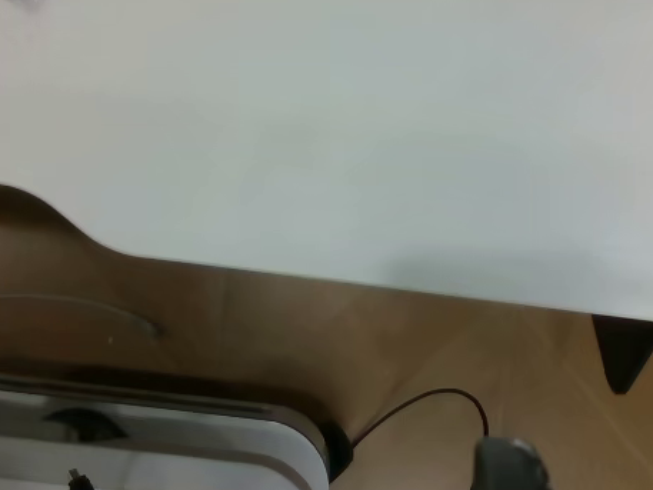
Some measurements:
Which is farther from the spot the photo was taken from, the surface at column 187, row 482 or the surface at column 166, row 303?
the surface at column 166, row 303
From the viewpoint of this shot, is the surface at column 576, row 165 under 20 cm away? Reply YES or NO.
NO
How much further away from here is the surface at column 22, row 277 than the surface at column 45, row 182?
70.9 cm
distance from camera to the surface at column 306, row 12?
39.5 cm
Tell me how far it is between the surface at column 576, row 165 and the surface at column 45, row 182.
24.1 cm
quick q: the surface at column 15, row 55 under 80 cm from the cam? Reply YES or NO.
YES
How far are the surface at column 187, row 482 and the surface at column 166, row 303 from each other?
43.7 cm
